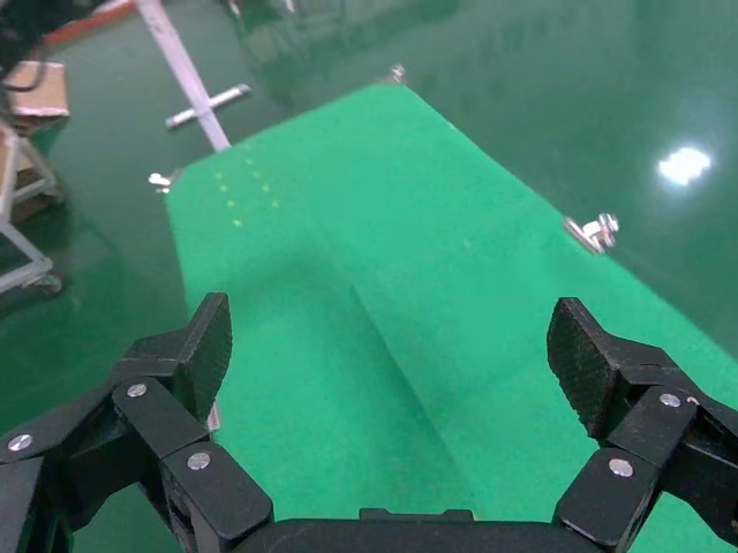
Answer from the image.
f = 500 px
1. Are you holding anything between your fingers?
No, nothing is held.
2. Distance of the point at (529, 289) relative to the point at (361, 421)? Measure in mm. Format: JSON
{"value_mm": 311}
3. Say which is more distant from the camera: the point at (338, 464) or the point at (403, 281). Format: JSON
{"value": "point at (403, 281)"}
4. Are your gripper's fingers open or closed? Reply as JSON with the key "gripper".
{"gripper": "open"}
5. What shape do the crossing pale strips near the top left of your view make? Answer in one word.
Cross
6. From where this photo was taken, how far away is the point at (529, 289)? Measure in mm. Format: JSON
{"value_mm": 746}
7. Depth of the green cloth at (389, 288) from the viewer? Measure in mm. Format: JSON
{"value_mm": 828}
